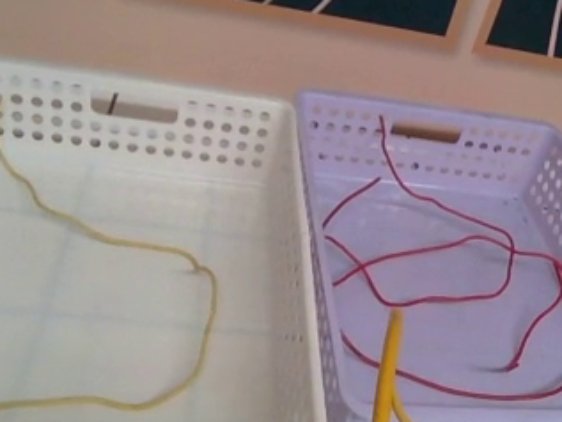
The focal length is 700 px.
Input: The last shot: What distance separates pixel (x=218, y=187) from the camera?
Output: 607 mm
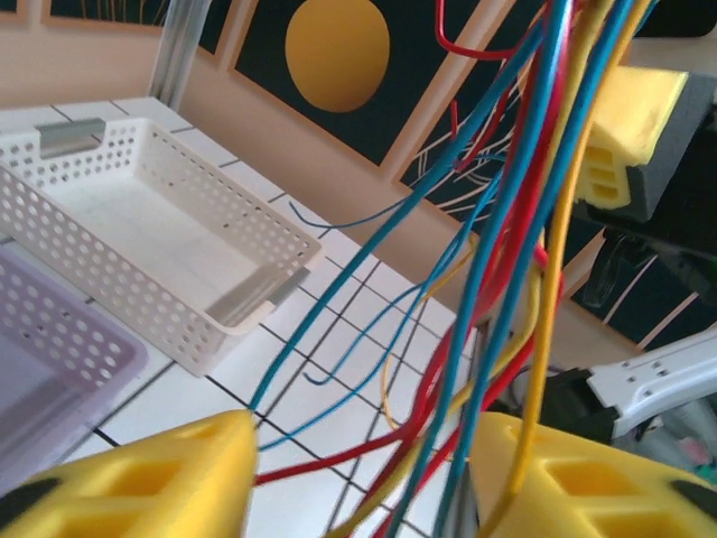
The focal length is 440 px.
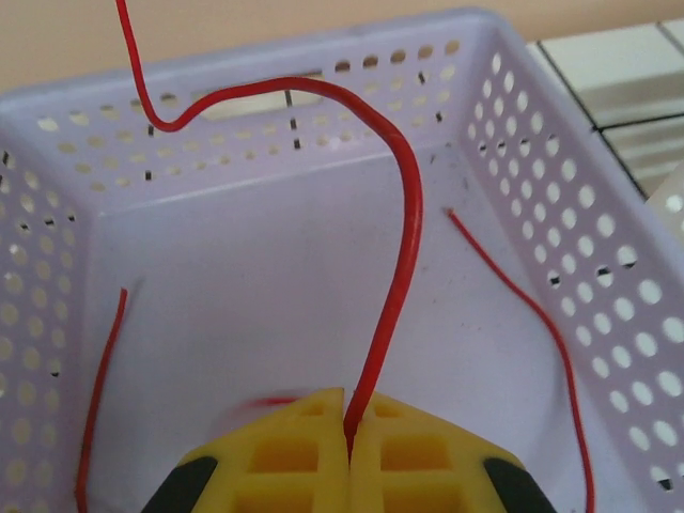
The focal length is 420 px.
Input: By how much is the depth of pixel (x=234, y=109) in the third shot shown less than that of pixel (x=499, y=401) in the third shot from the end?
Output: 244 mm
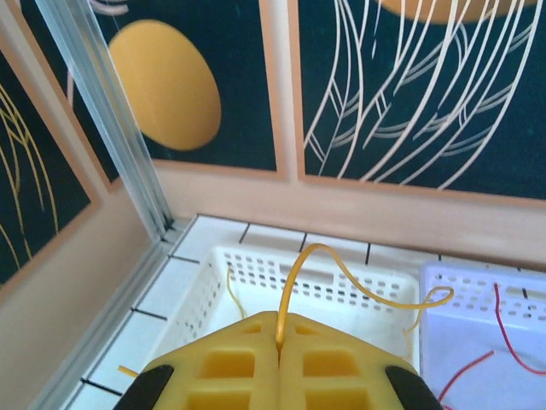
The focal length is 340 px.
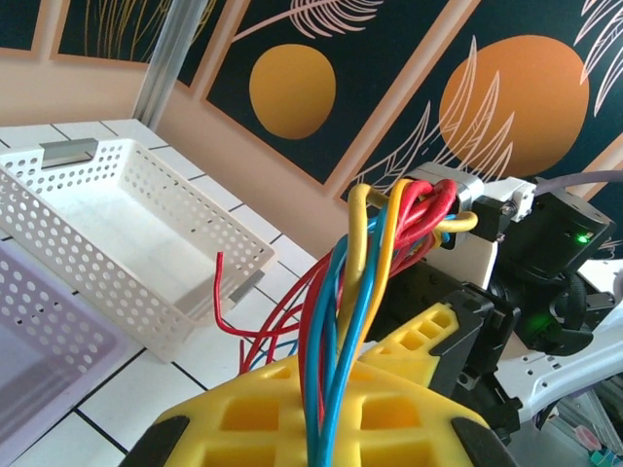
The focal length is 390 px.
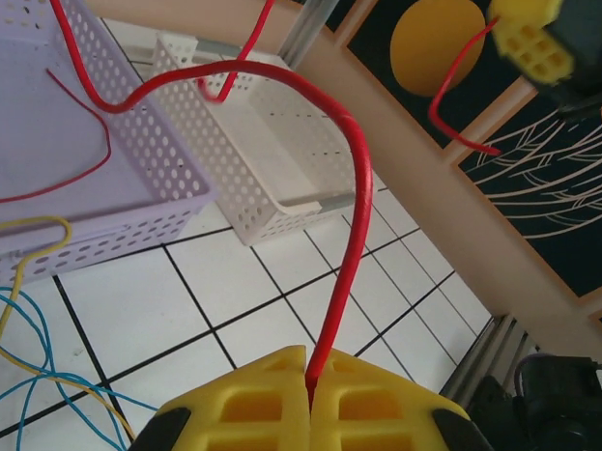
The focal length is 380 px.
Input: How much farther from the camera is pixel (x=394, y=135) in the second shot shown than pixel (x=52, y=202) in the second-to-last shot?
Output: 239 mm
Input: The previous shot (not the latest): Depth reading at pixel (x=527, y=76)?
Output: 622 mm
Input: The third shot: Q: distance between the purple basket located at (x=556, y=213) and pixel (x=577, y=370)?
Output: 74 mm
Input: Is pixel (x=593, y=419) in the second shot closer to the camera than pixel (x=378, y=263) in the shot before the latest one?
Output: no
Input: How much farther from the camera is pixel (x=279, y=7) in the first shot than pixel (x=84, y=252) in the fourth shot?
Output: 178 mm
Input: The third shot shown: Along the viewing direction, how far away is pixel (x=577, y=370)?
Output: 196 mm
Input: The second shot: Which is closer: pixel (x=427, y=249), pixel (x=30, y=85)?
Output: pixel (x=30, y=85)
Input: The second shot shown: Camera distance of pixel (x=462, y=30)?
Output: 636 mm
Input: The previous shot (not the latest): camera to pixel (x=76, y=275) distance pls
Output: 412 mm
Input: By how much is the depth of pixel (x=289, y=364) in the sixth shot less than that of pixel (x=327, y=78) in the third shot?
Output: 136 mm
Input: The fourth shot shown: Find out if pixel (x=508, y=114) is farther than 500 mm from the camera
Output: no
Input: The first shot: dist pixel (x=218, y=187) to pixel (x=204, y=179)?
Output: 14 mm
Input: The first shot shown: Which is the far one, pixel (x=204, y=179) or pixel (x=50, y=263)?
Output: pixel (x=204, y=179)
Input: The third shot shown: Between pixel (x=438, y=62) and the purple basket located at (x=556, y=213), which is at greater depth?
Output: pixel (x=438, y=62)
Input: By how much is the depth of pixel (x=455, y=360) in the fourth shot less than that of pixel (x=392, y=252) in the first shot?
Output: 203 mm
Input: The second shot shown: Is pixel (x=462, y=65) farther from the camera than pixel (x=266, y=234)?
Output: yes
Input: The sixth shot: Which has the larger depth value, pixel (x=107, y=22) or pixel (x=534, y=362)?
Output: pixel (x=107, y=22)
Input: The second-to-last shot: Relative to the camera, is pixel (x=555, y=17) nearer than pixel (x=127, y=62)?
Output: yes
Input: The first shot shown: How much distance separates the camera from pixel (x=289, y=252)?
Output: 476 mm
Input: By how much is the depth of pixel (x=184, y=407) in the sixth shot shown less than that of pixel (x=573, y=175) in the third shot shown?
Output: 111 mm
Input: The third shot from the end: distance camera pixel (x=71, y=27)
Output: 406 mm
